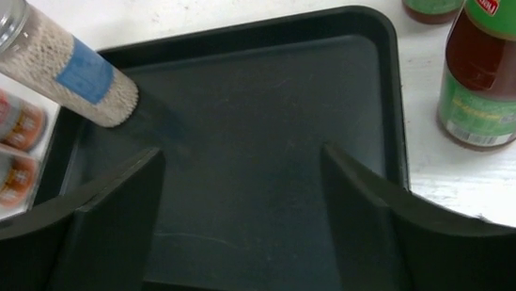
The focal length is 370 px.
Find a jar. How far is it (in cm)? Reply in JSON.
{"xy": [8, 35], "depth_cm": 26.8}
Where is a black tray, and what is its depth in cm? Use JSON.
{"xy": [242, 103], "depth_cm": 33.8}
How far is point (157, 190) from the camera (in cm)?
13.7
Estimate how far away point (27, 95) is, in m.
0.467
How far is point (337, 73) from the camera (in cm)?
31.5
